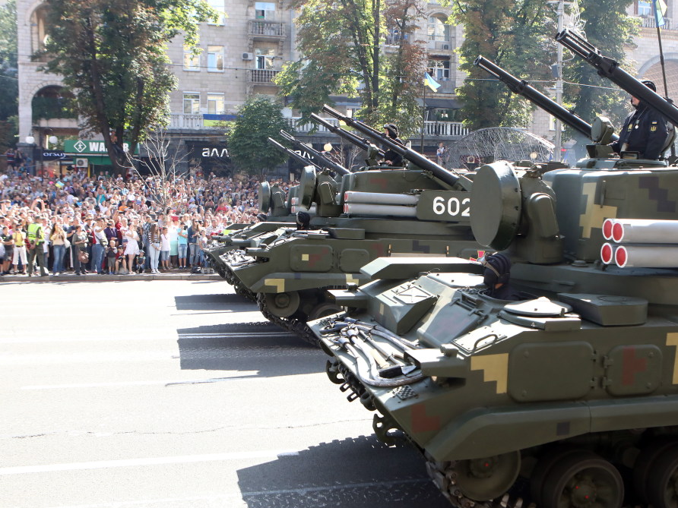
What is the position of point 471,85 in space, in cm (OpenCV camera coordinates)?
(518, -659, 3279)

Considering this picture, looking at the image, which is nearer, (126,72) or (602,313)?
(602,313)

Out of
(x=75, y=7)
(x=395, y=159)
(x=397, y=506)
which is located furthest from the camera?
(x=75, y=7)

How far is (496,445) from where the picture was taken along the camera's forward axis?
17.9 feet

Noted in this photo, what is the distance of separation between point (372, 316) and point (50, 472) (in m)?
3.16

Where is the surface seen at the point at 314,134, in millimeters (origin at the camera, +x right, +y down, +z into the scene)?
(-1221, -5991, 42658)

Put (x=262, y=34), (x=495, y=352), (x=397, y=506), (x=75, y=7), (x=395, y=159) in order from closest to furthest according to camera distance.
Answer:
(x=495, y=352), (x=397, y=506), (x=395, y=159), (x=75, y=7), (x=262, y=34)

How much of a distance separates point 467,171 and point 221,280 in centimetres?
998

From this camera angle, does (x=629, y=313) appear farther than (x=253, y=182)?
No

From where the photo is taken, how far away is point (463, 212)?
44.2 feet

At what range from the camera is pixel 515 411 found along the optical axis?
5530mm

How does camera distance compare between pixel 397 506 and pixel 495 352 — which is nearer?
pixel 495 352

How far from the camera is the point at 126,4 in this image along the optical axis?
3499cm

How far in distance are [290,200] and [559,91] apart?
34.9ft

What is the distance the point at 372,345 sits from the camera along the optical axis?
22.6ft

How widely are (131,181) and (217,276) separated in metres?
12.0

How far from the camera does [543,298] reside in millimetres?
6095

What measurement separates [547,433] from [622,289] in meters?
1.40

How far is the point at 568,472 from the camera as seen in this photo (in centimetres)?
565

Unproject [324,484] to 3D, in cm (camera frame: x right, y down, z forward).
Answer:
(-12, 196, 722)

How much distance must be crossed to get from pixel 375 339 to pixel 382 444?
1623 millimetres

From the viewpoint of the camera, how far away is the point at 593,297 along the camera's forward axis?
19.9ft

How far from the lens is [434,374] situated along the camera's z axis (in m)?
5.48
